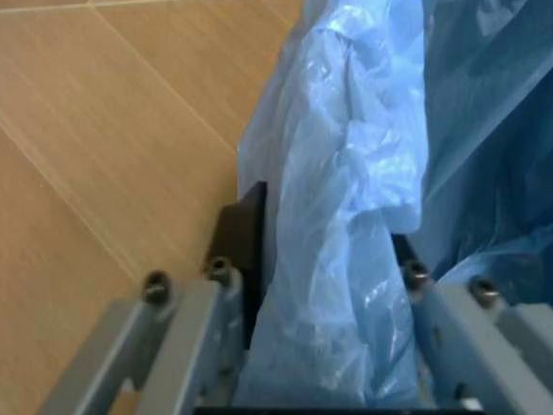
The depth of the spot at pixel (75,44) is 0.361 meters.
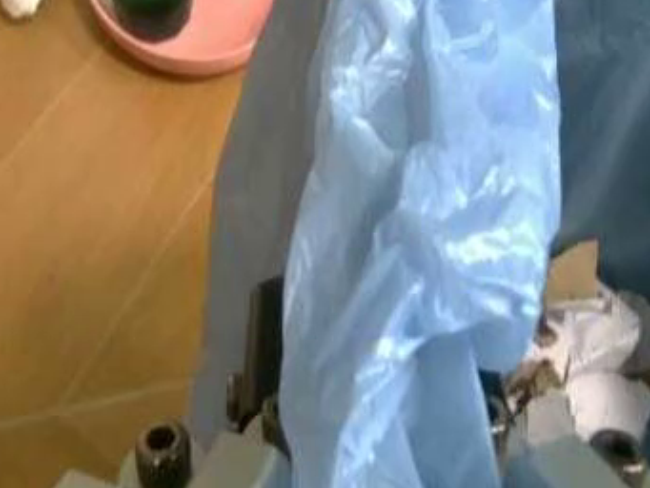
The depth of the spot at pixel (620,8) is 0.188 meters.
